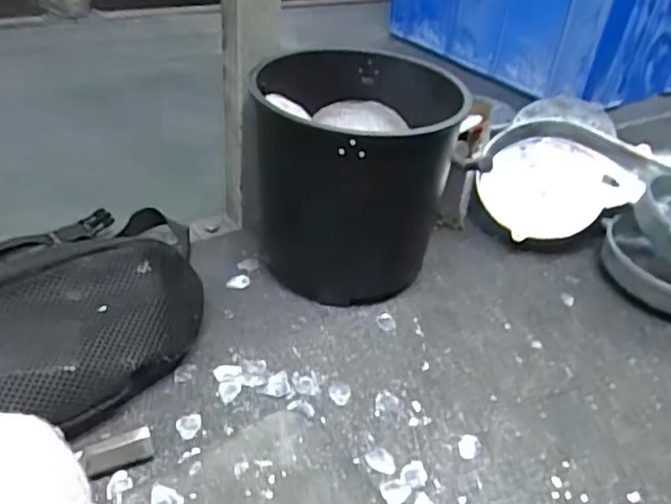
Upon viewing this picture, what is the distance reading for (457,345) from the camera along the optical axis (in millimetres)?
519

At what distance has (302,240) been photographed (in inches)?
21.70

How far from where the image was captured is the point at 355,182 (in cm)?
48.0

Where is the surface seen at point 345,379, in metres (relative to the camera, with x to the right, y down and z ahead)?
(0.008, 0.101, 0.478)

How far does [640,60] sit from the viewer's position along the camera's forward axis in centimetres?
106.0

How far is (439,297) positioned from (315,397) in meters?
0.171

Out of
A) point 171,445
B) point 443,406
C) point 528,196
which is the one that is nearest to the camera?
point 171,445

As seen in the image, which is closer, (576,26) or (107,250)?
(107,250)

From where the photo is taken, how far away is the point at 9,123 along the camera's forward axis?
115.5cm

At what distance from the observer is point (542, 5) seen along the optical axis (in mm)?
1011

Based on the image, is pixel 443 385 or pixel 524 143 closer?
pixel 443 385

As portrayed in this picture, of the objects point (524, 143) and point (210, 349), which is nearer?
point (210, 349)

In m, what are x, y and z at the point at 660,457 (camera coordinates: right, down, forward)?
(0.237, 0.150, 0.439)

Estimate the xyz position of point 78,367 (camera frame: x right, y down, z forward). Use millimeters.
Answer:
(-177, 79, 413)

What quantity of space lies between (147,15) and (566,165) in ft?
3.760

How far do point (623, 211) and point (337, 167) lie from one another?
1.160 feet

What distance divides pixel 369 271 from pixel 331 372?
13.6cm

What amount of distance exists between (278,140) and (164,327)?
0.174 m

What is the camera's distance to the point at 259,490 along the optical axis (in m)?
0.357

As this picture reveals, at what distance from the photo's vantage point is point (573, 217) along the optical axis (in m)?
0.656

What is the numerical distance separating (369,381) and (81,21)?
1341mm

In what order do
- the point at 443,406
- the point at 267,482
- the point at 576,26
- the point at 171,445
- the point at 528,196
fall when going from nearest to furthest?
the point at 267,482
the point at 171,445
the point at 443,406
the point at 528,196
the point at 576,26

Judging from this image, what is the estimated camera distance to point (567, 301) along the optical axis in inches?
22.98
